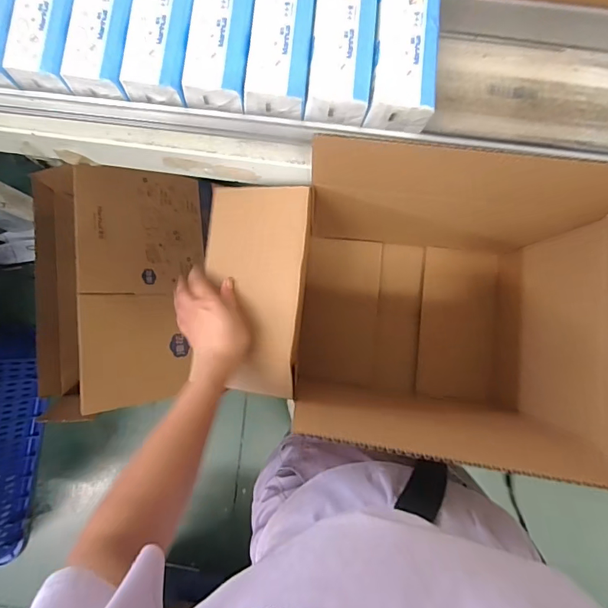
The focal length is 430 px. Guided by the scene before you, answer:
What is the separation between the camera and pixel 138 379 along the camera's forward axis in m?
1.003

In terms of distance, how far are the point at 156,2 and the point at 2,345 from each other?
1524mm

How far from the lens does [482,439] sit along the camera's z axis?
0.752 m

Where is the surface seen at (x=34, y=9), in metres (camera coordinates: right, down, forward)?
(-0.267, -0.292, 0.383)

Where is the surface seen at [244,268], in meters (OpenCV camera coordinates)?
(-0.078, -0.046, 0.540)

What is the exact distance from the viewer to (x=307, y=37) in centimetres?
40.8

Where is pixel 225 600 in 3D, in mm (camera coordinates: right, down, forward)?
(-38, 139, 208)

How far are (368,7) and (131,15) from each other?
23.3 cm

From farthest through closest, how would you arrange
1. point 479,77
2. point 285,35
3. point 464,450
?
point 464,450
point 479,77
point 285,35

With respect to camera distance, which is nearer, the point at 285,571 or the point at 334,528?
the point at 285,571

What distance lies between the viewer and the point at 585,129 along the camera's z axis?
0.508 metres

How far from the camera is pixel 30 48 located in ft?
1.253

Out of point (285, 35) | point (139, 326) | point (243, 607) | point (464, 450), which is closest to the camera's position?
point (243, 607)

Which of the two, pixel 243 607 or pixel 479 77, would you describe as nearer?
pixel 243 607

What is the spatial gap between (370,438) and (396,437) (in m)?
0.045

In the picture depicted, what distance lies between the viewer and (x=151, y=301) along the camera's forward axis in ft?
3.396

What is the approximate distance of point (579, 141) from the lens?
19.93 inches

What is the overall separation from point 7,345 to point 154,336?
34.08 inches

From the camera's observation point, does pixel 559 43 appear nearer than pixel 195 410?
No

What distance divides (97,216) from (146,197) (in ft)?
0.498

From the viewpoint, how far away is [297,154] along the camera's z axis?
19.04 inches

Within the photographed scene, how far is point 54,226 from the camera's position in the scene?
1.018 m

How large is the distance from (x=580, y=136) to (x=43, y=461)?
1.517m
